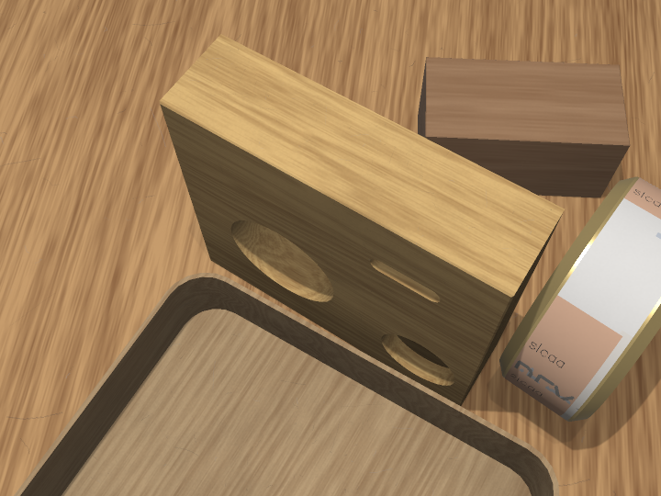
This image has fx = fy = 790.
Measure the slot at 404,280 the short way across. 7 millimetres.
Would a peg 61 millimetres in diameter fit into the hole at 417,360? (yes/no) No.
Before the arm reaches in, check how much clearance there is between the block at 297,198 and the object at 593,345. 4 millimetres.
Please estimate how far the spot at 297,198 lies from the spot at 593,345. 101 millimetres.
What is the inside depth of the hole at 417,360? 8 millimetres.
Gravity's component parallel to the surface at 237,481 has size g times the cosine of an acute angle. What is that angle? 90 deg.
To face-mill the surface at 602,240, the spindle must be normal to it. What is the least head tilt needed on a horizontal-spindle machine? 82 deg.
